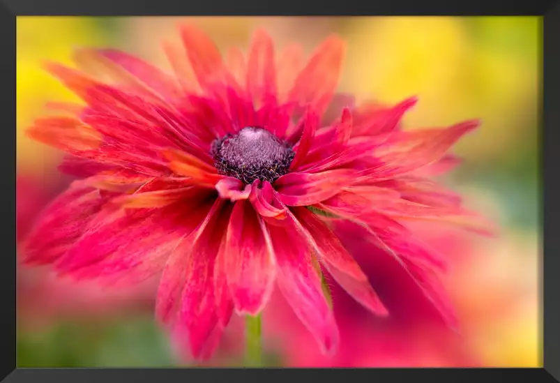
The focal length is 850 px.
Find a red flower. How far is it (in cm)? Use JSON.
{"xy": [236, 183], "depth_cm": 18.5}
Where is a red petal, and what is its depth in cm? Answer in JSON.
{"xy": [201, 287], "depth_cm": 17.8}
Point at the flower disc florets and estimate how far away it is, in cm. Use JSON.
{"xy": [252, 155], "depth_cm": 19.2}
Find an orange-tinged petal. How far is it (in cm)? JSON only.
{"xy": [249, 260], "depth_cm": 17.8}
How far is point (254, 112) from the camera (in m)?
0.208
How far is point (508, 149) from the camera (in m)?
0.226
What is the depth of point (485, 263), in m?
0.225
